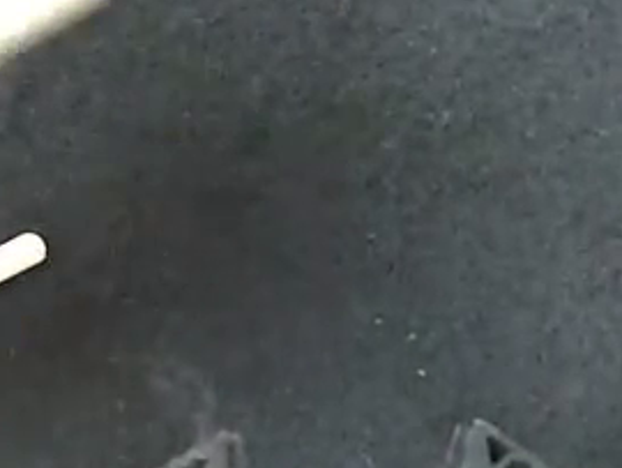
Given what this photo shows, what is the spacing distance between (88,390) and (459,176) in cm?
7.9

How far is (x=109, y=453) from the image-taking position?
0.585 ft

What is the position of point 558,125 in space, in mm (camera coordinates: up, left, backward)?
(21, -47, -201)

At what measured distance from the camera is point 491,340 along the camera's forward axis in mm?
183

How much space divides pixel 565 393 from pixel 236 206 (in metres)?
0.070

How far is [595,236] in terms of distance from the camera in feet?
0.625

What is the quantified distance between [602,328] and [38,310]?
0.333 feet

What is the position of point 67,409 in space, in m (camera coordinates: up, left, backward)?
(-0.031, 0.043, -0.183)

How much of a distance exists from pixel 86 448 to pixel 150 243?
4.0 centimetres

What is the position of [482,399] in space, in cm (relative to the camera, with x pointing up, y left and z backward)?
(-2.9, -3.0, -17.8)

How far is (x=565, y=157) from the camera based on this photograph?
198 millimetres

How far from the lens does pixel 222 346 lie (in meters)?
0.186

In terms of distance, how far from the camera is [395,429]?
0.177m

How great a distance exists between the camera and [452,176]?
19.8 cm

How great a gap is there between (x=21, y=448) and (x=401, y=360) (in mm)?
68

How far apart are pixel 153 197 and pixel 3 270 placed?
31 mm

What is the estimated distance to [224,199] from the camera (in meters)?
0.199

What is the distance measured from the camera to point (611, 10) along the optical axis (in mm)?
212
